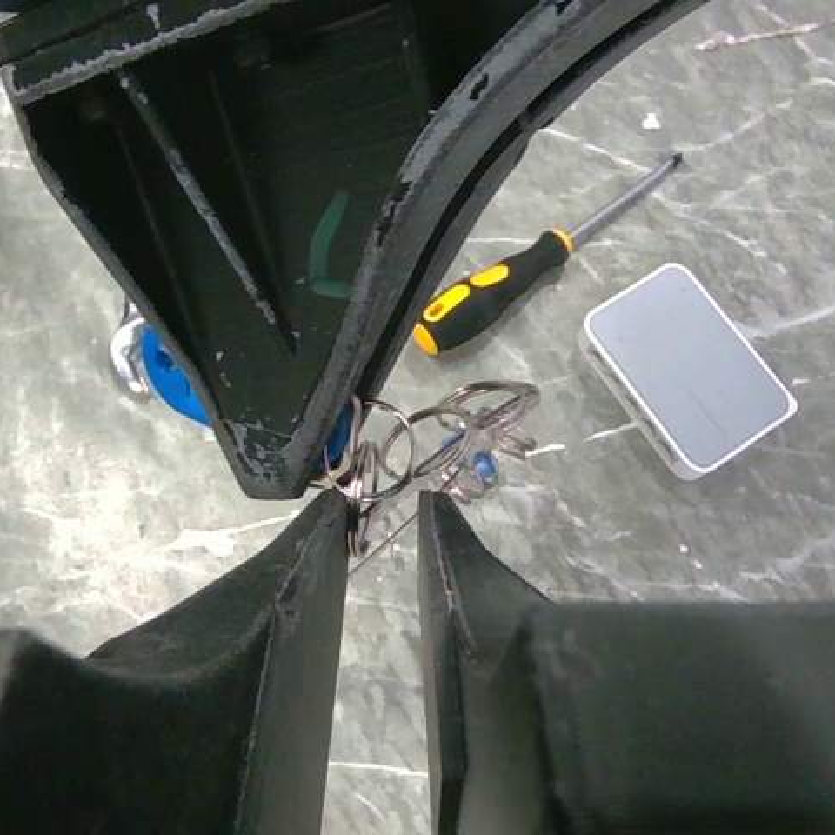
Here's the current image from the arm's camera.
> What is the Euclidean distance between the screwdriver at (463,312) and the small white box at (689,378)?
12.3 cm.
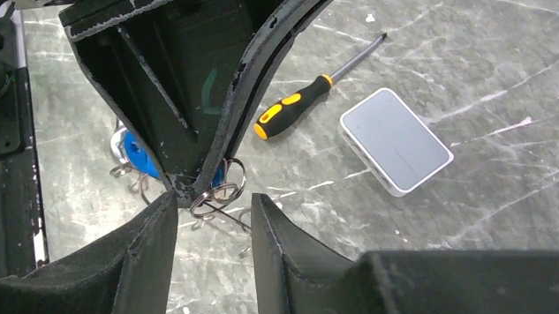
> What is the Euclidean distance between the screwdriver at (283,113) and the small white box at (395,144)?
11.9 cm.
